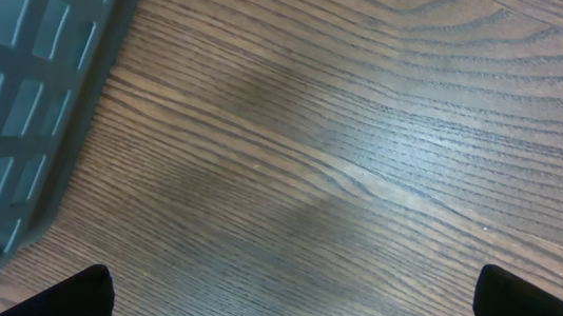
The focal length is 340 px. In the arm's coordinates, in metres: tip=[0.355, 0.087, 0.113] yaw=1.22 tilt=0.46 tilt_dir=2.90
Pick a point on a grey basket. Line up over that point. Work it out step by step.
Grey basket: at (39, 21)
Going straight down, the gripper lands at: (298, 217)
Error right in the picture ≈ -0.103 m
Error up in the picture ≈ 0.090 m
Picture right, in the arm's axes = (cos(yaw), sin(yaw)) = (cos(1.22), sin(1.22)) = (0.344, 0.939)
Picture up, in the arm's axes = (-sin(yaw), cos(yaw)) = (-0.939, 0.344)
Move = error right × picture right + error up × picture up = -0.103 × (0.344, 0.939) + 0.090 × (-0.939, 0.344) = (-0.120, -0.066) m
Goal = tip + move = (0.355, 0.087) + (-0.120, -0.066) = (0.235, 0.021) m
Length of the move = √((-0.120)² + (-0.066)²) = 0.137 m
Already lined up (within 0.02 m)? 0.137 ≥ 0.02, so no
